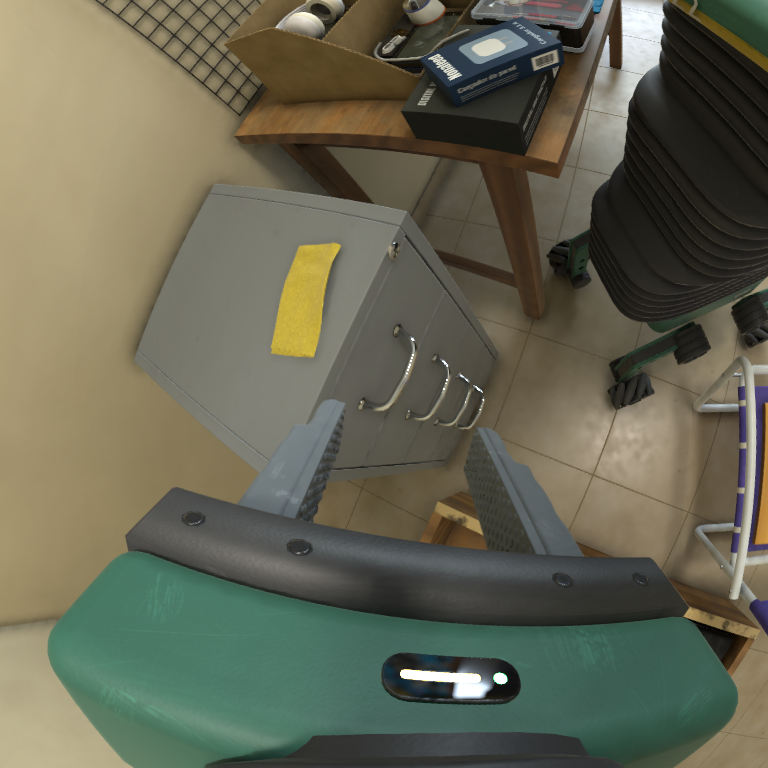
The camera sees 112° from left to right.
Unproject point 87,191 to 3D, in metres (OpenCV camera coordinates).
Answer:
(-0.460, -0.298, 0.435)

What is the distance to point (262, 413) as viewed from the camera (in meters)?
0.468

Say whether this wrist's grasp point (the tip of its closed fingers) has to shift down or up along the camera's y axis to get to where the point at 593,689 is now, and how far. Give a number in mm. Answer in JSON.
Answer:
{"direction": "down", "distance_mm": 18}

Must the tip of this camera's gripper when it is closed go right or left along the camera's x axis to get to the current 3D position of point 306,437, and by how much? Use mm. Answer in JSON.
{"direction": "left", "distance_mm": 38}

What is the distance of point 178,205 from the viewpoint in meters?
0.586

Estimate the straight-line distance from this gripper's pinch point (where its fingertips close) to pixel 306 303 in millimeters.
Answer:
322

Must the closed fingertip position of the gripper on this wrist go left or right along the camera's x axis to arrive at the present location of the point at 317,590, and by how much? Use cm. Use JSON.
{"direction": "left", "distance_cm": 2.1}

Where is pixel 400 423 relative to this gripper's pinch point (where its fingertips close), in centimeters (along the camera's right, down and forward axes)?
(1.8, 4.3, 49.2)

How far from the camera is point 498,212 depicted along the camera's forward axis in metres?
0.586

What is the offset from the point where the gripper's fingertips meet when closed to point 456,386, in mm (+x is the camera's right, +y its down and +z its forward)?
(150, -20, 679)

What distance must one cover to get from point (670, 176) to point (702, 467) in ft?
2.668

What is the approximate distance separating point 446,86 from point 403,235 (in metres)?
0.184

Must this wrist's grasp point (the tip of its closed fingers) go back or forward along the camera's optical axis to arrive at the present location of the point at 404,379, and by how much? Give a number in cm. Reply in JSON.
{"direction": "forward", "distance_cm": 32.2}

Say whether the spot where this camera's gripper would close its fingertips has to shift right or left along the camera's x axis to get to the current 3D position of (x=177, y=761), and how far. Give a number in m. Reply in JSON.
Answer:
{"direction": "left", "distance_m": 0.040}

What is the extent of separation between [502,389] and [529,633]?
1.070 meters

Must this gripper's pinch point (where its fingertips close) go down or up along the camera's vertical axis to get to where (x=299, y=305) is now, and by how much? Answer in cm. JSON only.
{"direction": "up", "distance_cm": 12.1}

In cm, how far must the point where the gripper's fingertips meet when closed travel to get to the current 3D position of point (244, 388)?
35.9

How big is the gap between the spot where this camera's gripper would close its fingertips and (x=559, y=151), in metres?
0.362

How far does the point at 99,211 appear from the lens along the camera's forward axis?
1.538 feet

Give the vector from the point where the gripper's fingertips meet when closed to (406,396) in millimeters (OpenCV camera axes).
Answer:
(26, -5, 465)
